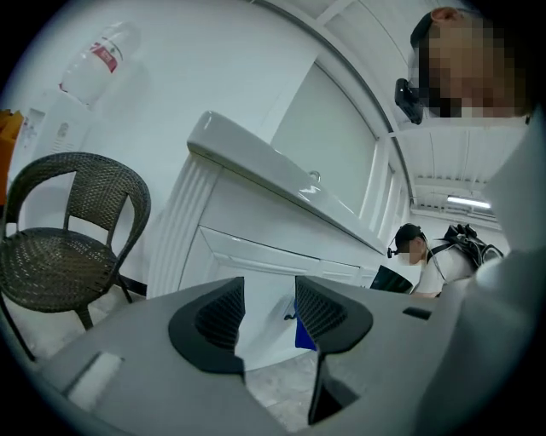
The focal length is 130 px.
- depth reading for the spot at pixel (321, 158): 110.8 cm
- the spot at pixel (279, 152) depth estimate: 17.5 cm
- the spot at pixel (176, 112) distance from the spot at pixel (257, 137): 69.5 cm
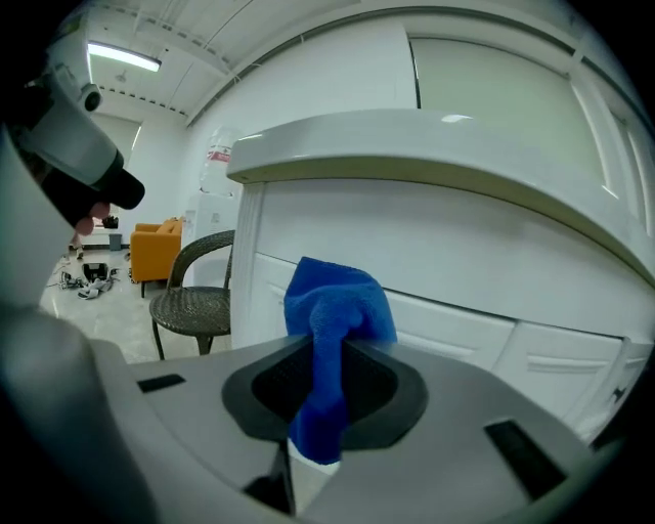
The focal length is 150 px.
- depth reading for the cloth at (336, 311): 10.0 cm
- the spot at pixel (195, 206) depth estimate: 71.9 cm
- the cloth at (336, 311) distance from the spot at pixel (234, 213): 108.7 cm
